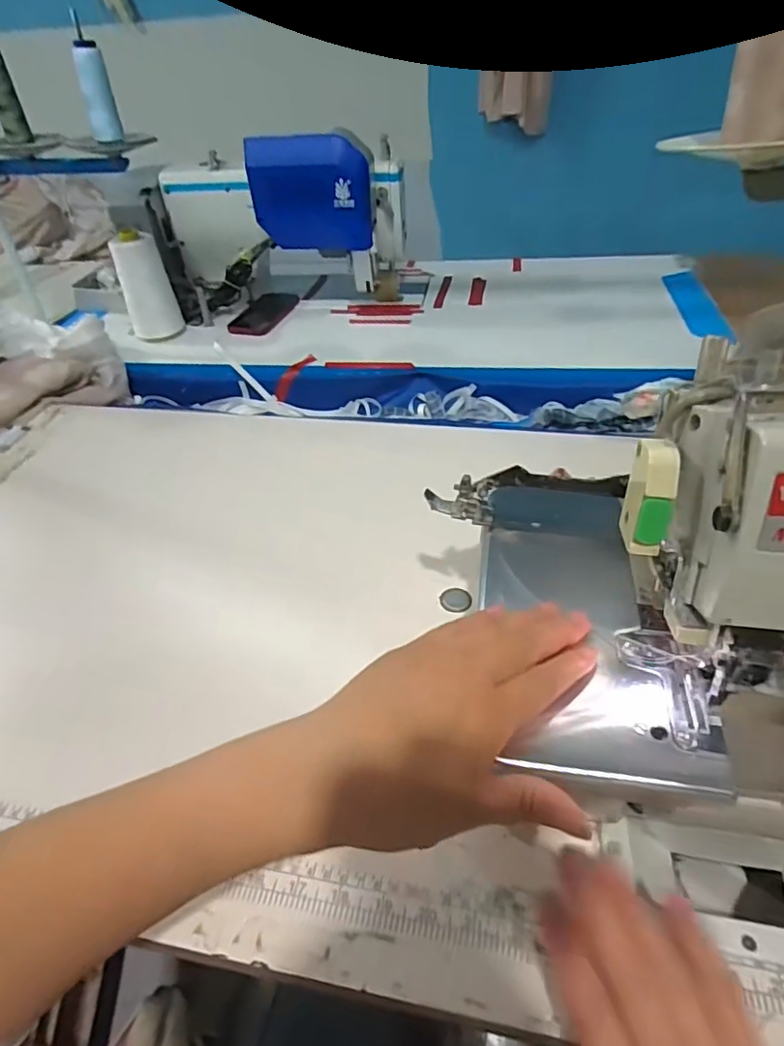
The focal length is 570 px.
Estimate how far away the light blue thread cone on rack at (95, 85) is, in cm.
76.2
